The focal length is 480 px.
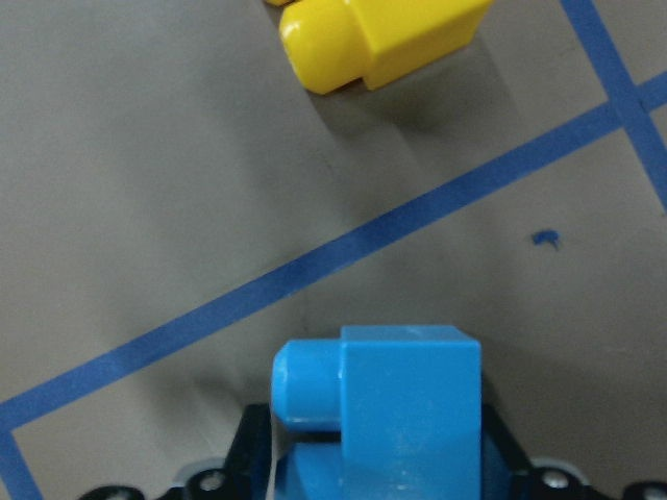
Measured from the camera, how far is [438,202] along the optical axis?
0.534ft

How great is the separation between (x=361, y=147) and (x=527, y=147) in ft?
0.184

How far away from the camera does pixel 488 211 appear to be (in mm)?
163

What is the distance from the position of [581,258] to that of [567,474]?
3.09 inches

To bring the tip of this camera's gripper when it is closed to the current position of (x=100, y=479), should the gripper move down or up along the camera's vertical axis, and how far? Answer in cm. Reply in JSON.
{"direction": "down", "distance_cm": 1.9}

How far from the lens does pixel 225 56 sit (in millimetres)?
163

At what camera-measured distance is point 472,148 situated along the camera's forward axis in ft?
0.535

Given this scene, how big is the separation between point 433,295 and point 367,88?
73mm

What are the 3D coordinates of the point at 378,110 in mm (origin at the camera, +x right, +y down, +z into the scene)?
(14, -48, 163)

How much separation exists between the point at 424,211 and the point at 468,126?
0.106 ft

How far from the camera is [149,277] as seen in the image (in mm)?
163

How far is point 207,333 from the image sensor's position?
0.163 m

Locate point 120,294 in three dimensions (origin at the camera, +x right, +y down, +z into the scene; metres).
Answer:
(-0.073, 0.014, 0.163)

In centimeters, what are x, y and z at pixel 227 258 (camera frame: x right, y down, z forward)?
(-3.7, 0.2, 16.3)

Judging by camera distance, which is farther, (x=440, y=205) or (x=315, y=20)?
(x=440, y=205)

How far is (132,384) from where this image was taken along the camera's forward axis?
0.534 ft

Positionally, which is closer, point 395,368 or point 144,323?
point 395,368

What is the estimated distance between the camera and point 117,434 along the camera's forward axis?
0.163 m

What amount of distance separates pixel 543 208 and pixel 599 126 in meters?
0.034

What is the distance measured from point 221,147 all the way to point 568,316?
0.130 m

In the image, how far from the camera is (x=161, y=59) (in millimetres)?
163

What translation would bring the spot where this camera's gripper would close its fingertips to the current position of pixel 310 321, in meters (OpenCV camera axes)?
(-0.021, -0.034, 0.002)

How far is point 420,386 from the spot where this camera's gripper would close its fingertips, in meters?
0.041

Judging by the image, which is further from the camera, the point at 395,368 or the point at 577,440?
the point at 577,440

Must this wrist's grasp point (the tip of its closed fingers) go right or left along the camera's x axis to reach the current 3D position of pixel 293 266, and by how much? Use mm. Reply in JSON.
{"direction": "left", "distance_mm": 27}
